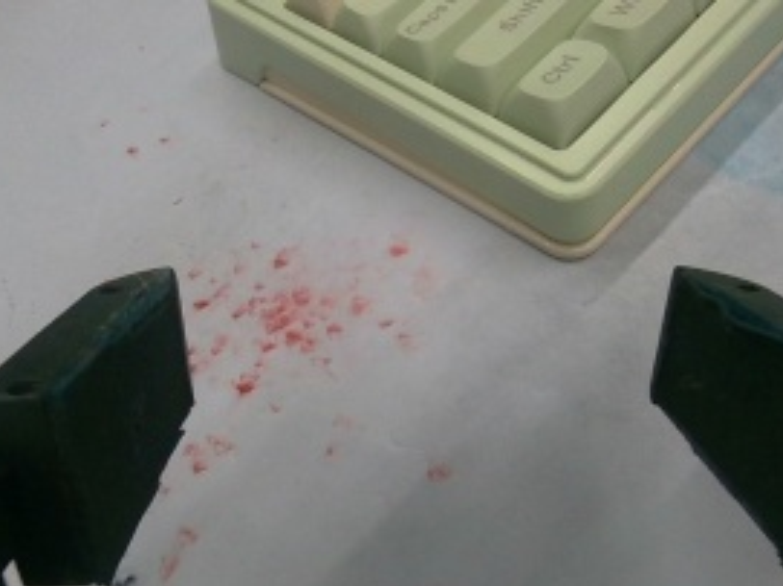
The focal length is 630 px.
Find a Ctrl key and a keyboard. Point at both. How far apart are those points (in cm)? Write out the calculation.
Ctrl key: pixel (576, 82), depth ~ 12.7 cm
Keyboard: pixel (535, 102), depth ~ 12.8 cm
Difference in the image plane ~ 0.9 cm
Depth difference = 12.8 - 12.7 = 0.1 cm
Total distance = sqrt(difference in the image plane**2 + depth difference**2) = sqrt(0.9**2 + 0.1**2) = 0.9 cm
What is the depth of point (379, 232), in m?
0.161
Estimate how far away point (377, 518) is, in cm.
12.6
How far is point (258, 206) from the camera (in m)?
0.178
